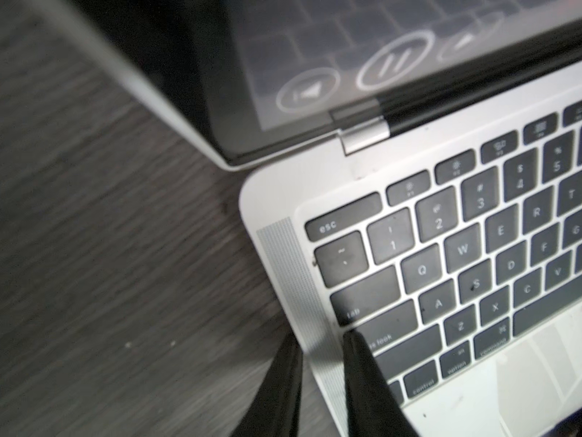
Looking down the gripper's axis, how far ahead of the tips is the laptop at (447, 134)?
Approximately 0.018 m.
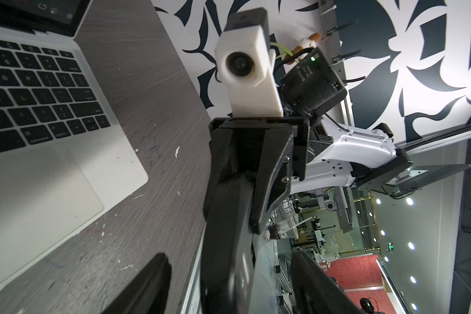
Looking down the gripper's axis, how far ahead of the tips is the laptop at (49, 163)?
Approximately 0.108 m.
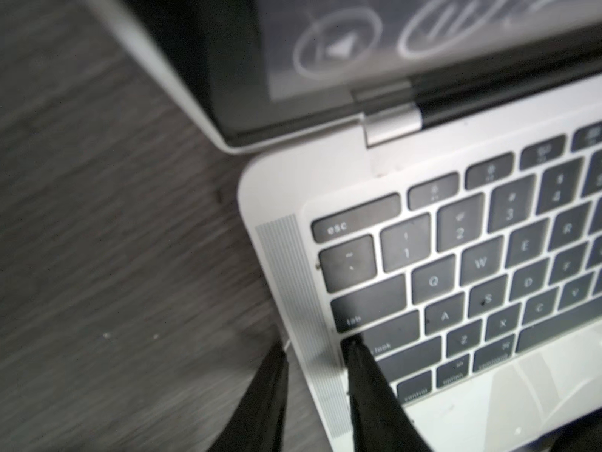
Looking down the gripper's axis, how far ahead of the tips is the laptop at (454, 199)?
Approximately 0.007 m.
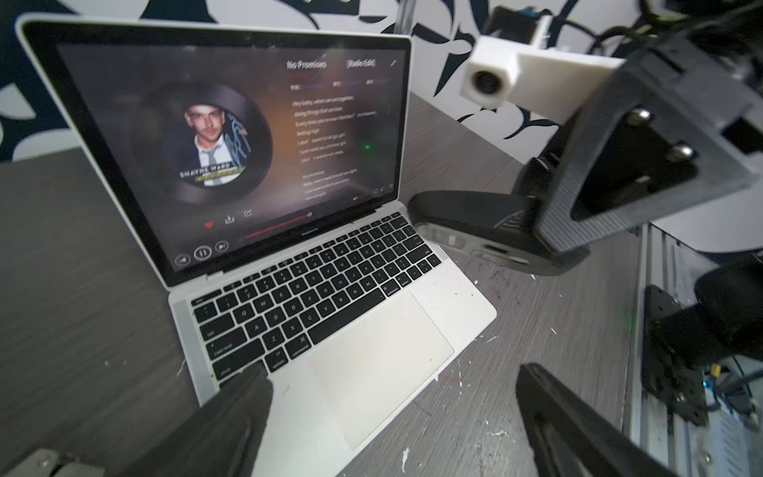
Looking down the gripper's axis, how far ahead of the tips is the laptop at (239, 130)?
Approximately 0.192 m.
